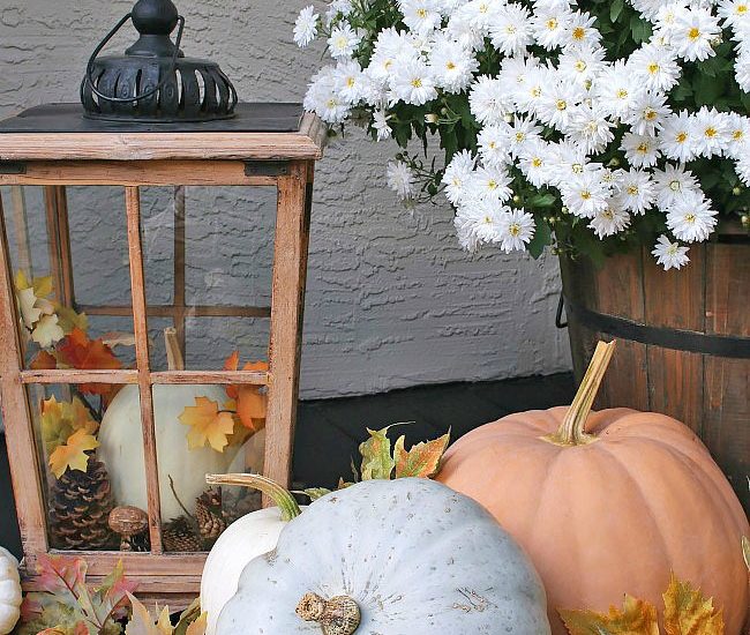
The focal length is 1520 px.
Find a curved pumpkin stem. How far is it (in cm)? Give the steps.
Position in the image: (584, 401)
Endpoints: (565, 446), (609, 342)
Size in the image = sqrt((609 - 565)^2 + (446 - 342)^2) = 113 px
True size ≈ 10.1 cm
Distance = focal length * true size / size in the image = 1520 * 10.1 / 113 = 135.9 cm
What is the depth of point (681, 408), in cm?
148.8
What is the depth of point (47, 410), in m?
1.458
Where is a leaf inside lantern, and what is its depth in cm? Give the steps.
Position in the image: (208, 424)
Endpoints: (189, 405), (227, 443)
Size in the image = sqrt((227 - 189)^2 + (443 - 405)^2) = 54 px
True size ≈ 5.1 cm
Distance = focal length * true size / size in the image = 1520 * 5.1 / 54 = 143.6 cm
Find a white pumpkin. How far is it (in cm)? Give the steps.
Position in the image: (166, 446)
Endpoints: (154, 387), (166, 520)
Size in the image = sqrt((166 - 154)^2 + (520 - 387)^2) = 134 px
True size ≈ 12.7 cm
Distance = focal length * true size / size in the image = 1520 * 12.7 / 134 = 144.1 cm
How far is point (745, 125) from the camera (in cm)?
133.7
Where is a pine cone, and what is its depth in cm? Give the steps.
Position in the image: (82, 509)
Endpoints: (77, 548), (89, 456)
Size in the image = sqrt((89 - 77)^2 + (548 - 456)^2) = 93 px
True size ≈ 9.0 cm
Distance = focal length * true size / size in the image = 1520 * 9.0 / 93 = 147.1 cm
